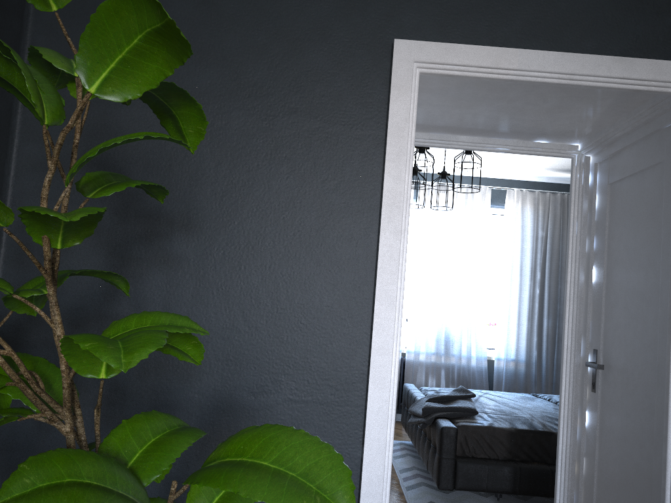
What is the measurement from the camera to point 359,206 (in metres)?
2.12

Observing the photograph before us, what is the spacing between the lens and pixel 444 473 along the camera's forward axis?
3738 mm

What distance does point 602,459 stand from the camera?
2.71 metres

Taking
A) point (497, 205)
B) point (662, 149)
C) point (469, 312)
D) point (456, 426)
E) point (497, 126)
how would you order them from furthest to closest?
point (497, 205) → point (469, 312) → point (456, 426) → point (497, 126) → point (662, 149)

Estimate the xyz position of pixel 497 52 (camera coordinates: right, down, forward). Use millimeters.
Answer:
(591, -764, 2125)

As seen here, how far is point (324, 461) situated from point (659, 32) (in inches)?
84.9

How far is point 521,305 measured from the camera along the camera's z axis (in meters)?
6.60

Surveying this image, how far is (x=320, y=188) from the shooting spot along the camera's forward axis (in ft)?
6.96

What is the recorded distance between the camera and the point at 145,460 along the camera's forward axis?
39.5 inches

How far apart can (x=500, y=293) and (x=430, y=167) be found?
1.69m

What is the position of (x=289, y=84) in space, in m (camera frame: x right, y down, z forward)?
(-0.17, -0.65, 2.15)

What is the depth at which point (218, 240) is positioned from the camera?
210 cm

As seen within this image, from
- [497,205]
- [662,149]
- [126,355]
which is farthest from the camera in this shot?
[497,205]

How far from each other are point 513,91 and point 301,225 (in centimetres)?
108

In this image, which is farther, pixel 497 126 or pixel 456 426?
pixel 456 426

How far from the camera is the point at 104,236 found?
2.10 metres

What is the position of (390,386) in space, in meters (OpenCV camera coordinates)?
(0.19, 0.44, 2.04)

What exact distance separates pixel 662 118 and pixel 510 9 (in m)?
0.80

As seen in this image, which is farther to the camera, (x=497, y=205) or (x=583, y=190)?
(x=497, y=205)

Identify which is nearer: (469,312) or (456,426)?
(456,426)

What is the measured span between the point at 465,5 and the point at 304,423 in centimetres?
165

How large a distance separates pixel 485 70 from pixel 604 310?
1382 mm

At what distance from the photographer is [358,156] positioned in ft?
6.99
